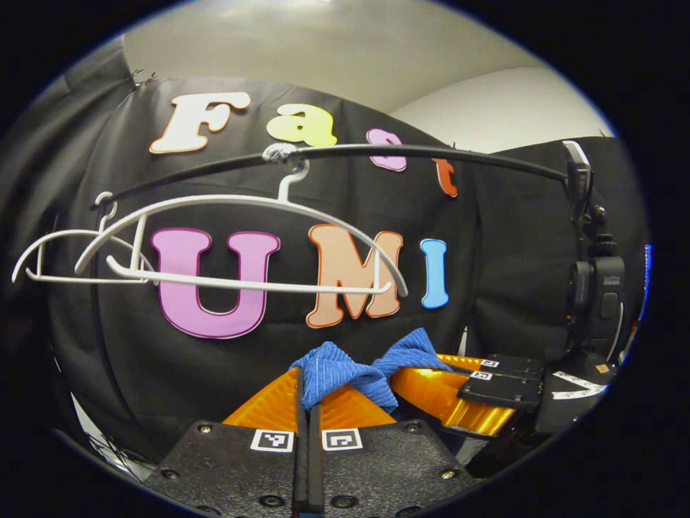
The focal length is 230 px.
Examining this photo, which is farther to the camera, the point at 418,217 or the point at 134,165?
the point at 418,217

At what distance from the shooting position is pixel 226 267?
465 mm

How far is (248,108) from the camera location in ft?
1.737

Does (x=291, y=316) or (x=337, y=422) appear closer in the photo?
(x=337, y=422)

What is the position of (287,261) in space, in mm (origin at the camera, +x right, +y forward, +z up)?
(-134, 529, -7)

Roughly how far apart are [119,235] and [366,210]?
67.7 centimetres

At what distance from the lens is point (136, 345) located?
33.1 centimetres

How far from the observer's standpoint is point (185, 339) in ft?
1.305

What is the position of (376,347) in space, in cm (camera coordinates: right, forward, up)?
(10.0, 63.1, -29.2)

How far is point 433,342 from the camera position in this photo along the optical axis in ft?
2.496

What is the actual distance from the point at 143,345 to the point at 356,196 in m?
0.736

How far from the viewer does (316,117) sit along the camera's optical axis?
0.628 meters

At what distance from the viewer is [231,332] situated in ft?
1.467

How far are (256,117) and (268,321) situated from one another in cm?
66.6

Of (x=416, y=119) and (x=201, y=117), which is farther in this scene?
(x=416, y=119)

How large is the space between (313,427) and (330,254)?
508 mm

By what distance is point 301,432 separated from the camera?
0.211ft

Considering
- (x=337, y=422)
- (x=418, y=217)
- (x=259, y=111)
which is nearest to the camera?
(x=337, y=422)

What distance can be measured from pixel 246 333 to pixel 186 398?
27.4cm

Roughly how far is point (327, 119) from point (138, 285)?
0.792 meters

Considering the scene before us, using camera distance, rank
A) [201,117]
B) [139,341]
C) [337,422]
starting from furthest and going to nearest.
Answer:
[201,117]
[139,341]
[337,422]

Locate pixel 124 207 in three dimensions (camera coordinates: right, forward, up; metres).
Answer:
(-0.515, 0.345, 0.148)

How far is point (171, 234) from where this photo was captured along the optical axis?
1.318 ft
